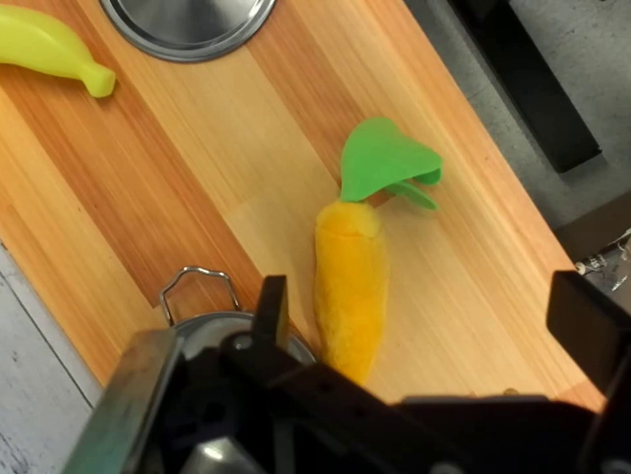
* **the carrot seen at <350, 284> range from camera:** 226 millimetres
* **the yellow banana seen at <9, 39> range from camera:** 250 millimetres
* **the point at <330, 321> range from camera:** 240 millimetres
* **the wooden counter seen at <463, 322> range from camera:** 264 millimetres
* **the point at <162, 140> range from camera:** 266 millimetres
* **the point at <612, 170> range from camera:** 789 millimetres
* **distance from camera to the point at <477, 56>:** 808 millimetres
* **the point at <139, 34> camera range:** 263 millimetres
